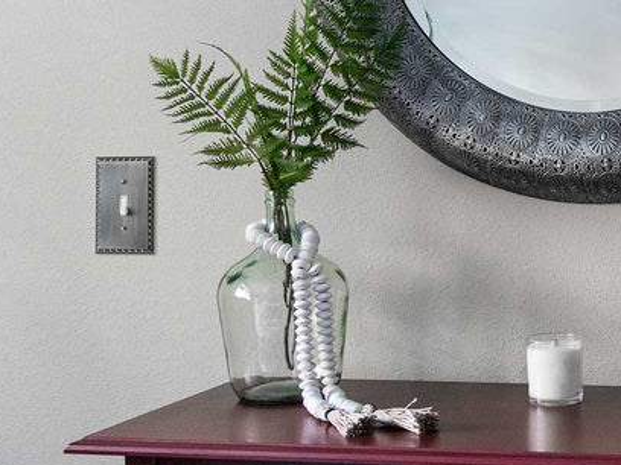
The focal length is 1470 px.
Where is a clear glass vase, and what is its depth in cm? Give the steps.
Pixel: (271, 315)
Endpoints: (259, 403), (286, 193)
Span in pixels = sqrt((286 - 259)^2 + (403 - 193)^2) = 212 px
Physical span: about 25.1 cm
Distance from the camera = focal length * physical span / span in pixels = 1470 * 25.1 / 212 = 174.0 cm
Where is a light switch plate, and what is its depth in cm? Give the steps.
Pixel: (128, 208)
Endpoints: (124, 253), (125, 157)
Span in pixels = sqrt((125 - 124)^2 + (253 - 157)^2) = 96 px
Physical span: about 13.2 cm
Distance from the camera = focal length * physical span / span in pixels = 1470 * 13.2 / 96 = 202.1 cm
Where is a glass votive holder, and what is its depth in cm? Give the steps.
Pixel: (554, 370)
Endpoints: (554, 333), (556, 406)
Span in pixels = sqrt((556 - 554)^2 + (406 - 333)^2) = 73 px
Physical span: about 8.5 cm
Distance from the camera = focal length * physical span / span in pixels = 1470 * 8.5 / 73 = 171.2 cm
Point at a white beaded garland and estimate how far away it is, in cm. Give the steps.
Pixel: (324, 338)
Endpoints: (264, 222), (369, 432)
Span in pixels = sqrt((369 - 264)^2 + (432 - 222)^2) = 235 px
Physical span: about 27.1 cm
Distance from the camera = focal length * physical span / span in pixels = 1470 * 27.1 / 235 = 169.5 cm
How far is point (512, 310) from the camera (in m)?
1.913
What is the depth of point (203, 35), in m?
1.998
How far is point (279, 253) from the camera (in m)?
1.713
